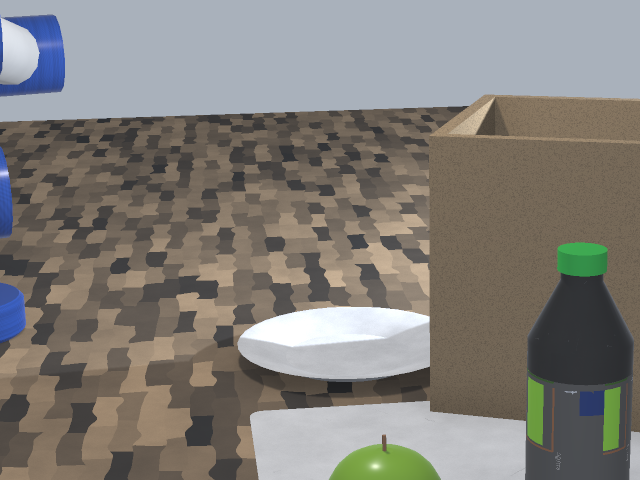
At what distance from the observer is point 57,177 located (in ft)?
6.58

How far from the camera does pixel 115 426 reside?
1102mm

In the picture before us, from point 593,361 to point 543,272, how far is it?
8.55 inches

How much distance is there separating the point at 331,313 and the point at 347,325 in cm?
2.4

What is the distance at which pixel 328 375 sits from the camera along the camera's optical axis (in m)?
1.17

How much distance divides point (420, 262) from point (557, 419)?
680 mm

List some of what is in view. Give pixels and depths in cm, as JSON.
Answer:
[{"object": "plate", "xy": [340, 343], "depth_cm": 126.9}]

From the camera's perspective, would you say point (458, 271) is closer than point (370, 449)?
No

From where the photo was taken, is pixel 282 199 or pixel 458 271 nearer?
pixel 458 271

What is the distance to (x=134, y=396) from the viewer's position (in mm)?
1164

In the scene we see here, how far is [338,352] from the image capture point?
4.087 ft

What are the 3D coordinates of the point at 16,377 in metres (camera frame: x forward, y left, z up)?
(1.215, 0.260, -0.118)

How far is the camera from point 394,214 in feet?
5.74

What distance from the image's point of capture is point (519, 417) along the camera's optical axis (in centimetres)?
109.4

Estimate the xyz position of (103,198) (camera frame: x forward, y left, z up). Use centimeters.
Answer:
(187.1, 28.5, 5.5)

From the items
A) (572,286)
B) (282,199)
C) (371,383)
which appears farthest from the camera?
(282,199)

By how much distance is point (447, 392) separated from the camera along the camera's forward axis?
3.634 ft

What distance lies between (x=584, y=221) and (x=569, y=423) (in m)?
0.22
